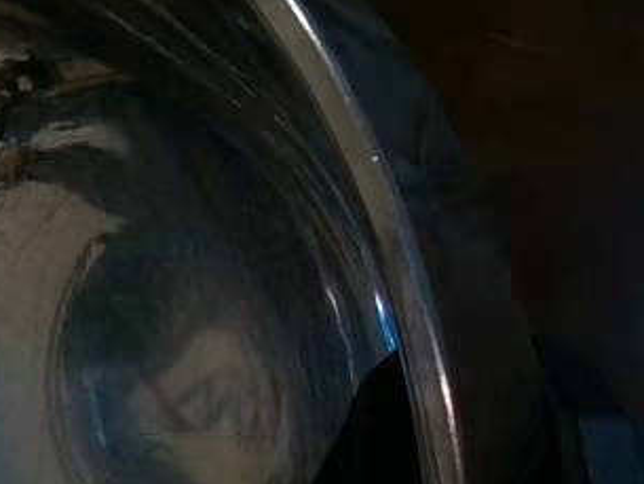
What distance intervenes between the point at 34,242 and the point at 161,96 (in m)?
0.036

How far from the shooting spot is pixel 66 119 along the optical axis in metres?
0.137

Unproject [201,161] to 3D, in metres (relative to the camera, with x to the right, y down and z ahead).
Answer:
(-0.017, -0.011, 0.124)

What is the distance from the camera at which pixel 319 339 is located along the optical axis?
4.55 inches

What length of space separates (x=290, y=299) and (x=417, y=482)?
0.158 feet

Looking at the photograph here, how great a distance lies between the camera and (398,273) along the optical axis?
0.068 m

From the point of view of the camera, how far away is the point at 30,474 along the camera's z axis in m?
0.145

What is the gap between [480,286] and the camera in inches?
2.92

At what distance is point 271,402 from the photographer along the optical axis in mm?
121

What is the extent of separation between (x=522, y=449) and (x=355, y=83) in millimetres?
34

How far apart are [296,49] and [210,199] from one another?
5.6 centimetres

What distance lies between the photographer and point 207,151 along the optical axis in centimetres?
12.3

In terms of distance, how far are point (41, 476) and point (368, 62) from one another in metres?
0.101

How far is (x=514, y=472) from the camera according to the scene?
0.072 metres

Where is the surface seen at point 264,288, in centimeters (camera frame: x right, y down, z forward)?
(-0.8, 0.7, 12.0)

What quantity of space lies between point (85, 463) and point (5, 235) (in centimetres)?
4.0

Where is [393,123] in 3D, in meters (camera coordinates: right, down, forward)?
(0.006, -0.010, 0.073)

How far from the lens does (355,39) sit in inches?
2.99
